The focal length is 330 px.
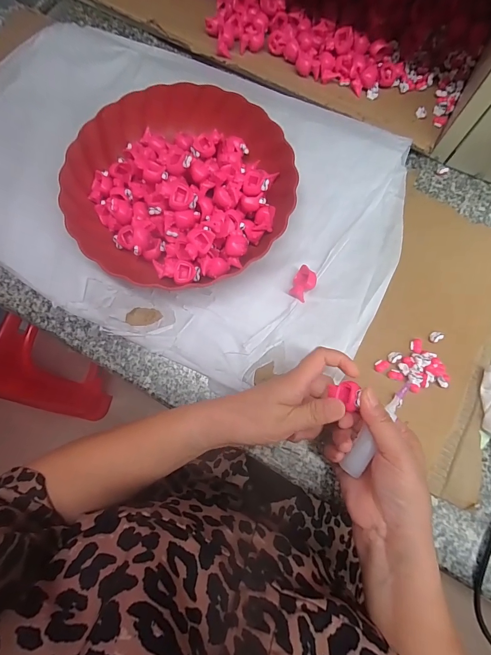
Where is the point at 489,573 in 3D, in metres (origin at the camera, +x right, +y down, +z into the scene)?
(0.231, 0.232, 0.316)

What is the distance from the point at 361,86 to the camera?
425mm

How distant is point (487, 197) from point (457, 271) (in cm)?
12.4

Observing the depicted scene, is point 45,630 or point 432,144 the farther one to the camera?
point 432,144

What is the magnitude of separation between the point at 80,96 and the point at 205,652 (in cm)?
56.7

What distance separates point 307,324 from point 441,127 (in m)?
0.306

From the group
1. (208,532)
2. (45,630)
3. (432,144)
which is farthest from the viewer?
(432,144)

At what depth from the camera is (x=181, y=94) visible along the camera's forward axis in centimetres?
38.9

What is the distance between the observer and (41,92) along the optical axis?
16.82 inches

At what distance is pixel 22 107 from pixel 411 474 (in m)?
0.582

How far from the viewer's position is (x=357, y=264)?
0.374m

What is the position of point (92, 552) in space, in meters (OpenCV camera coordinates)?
(-0.096, 0.142, 0.211)

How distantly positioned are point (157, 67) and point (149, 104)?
100 mm

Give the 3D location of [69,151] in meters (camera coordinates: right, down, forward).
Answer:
(-0.188, -0.188, 0.358)

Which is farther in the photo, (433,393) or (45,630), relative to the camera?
(433,393)

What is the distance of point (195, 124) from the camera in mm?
409

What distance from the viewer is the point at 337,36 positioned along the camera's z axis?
409mm

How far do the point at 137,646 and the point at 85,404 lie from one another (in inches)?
36.77

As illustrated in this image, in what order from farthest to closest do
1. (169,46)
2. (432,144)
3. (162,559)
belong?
(169,46) > (432,144) > (162,559)

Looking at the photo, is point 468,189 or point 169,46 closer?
point 468,189

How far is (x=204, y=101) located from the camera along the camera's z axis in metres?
0.392

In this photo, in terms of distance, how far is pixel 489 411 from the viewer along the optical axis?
1.113 feet

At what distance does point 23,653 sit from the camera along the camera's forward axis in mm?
152
